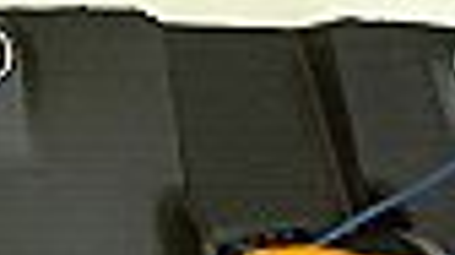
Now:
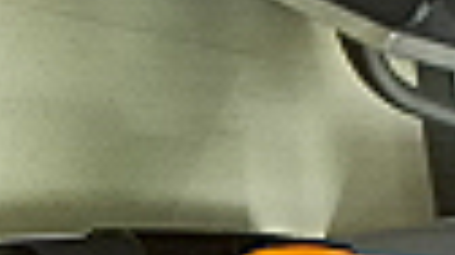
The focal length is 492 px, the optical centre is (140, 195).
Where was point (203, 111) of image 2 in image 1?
out of view
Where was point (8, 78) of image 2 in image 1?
out of view
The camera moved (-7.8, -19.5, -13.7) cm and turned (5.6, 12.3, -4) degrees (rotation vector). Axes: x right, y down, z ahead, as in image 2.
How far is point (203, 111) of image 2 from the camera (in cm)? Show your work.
Same point in image 1: out of view, so can't triangulate
Depth by eye ≈ 105.4 cm
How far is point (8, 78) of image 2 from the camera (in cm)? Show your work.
Same point in image 1: out of view, so can't triangulate
Depth by eye ≈ 86.4 cm
